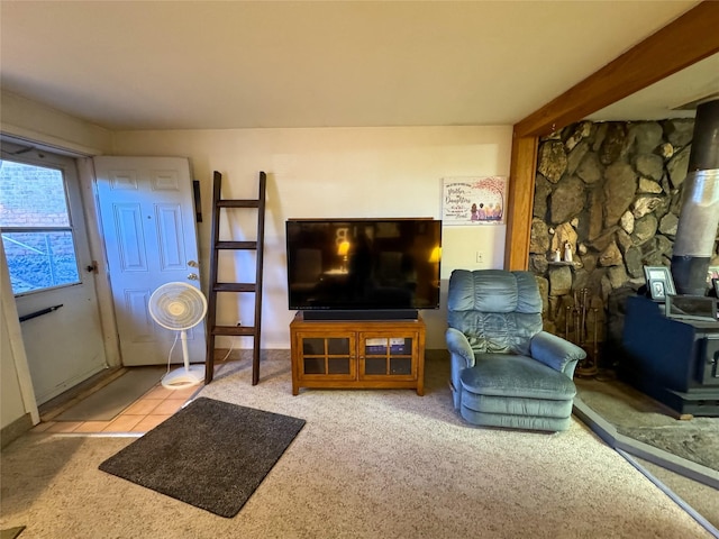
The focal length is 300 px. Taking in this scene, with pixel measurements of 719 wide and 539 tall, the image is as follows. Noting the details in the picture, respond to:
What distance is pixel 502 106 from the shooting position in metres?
2.31

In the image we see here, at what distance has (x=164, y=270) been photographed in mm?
2844

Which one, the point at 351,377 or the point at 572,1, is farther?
the point at 351,377

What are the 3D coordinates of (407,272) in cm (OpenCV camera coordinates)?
(41, 2, 254)

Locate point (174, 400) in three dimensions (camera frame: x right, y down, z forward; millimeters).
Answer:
(-1525, 1080, 2463)

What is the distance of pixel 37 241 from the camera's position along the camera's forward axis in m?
2.36

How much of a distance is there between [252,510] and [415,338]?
1.50 m

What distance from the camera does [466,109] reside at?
2.37 m

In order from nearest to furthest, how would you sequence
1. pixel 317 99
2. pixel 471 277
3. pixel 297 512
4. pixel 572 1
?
pixel 572 1 < pixel 297 512 < pixel 317 99 < pixel 471 277

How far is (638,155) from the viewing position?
2777mm

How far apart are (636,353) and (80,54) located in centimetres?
440

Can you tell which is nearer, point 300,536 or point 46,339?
point 300,536

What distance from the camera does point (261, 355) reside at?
311 centimetres

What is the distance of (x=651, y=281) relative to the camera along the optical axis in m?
2.55

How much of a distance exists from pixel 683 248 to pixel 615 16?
2.14 m

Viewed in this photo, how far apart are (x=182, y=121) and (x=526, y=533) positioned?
3595 mm

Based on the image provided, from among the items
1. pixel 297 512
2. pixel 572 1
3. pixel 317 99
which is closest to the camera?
pixel 572 1

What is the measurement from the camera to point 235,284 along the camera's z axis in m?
2.74

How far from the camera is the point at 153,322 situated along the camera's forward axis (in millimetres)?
2914

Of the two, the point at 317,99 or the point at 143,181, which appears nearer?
the point at 317,99

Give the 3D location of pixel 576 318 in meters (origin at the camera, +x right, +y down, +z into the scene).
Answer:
(2.14, 0.48, 2.94)

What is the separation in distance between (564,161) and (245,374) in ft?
11.9

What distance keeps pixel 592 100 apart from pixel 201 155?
3.10 meters
